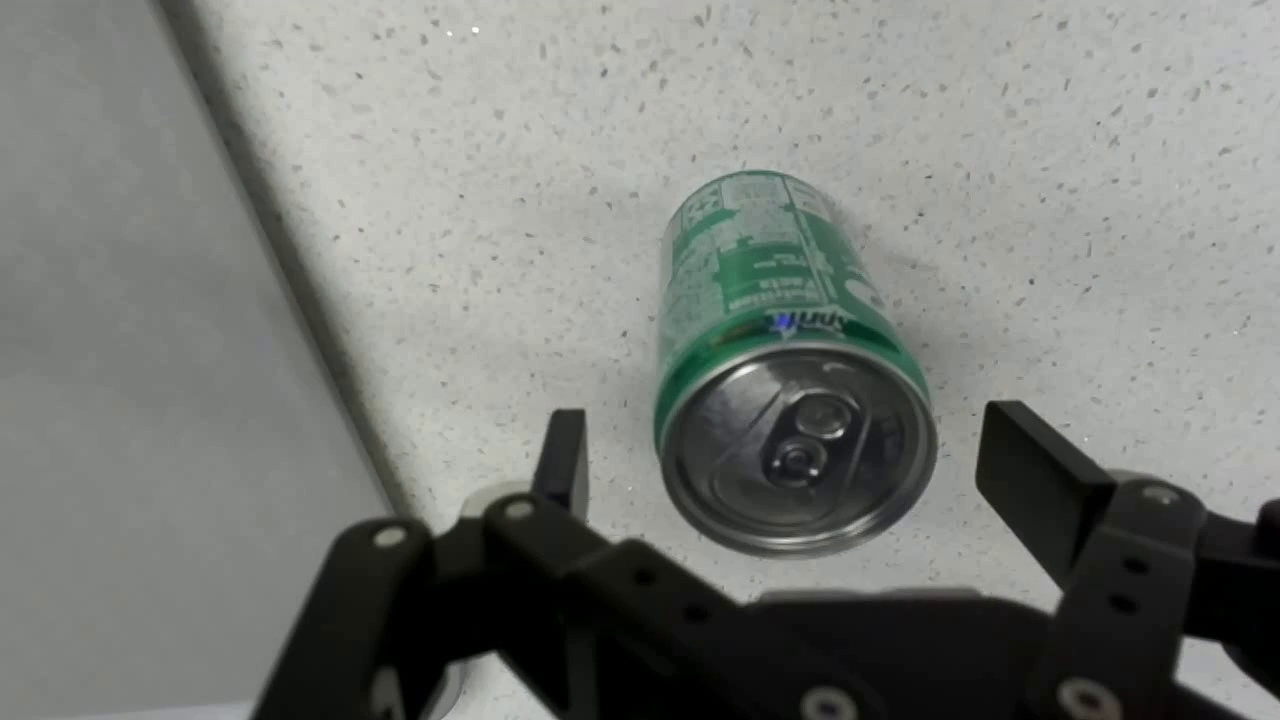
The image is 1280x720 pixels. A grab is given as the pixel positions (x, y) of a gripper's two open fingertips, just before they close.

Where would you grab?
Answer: [[615, 413], [942, 332]]

